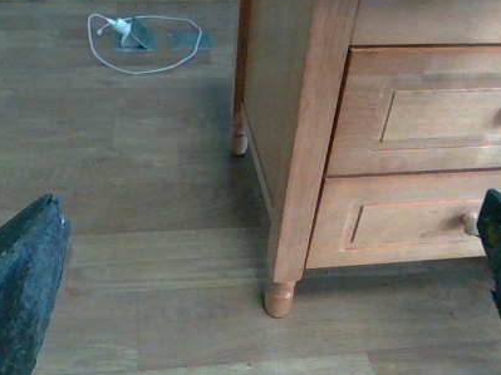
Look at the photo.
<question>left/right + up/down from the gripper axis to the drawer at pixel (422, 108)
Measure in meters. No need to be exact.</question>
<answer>0.19 meters right and 0.17 meters down</answer>
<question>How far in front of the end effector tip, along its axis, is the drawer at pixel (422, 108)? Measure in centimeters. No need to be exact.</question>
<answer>about 34 centimeters</answer>
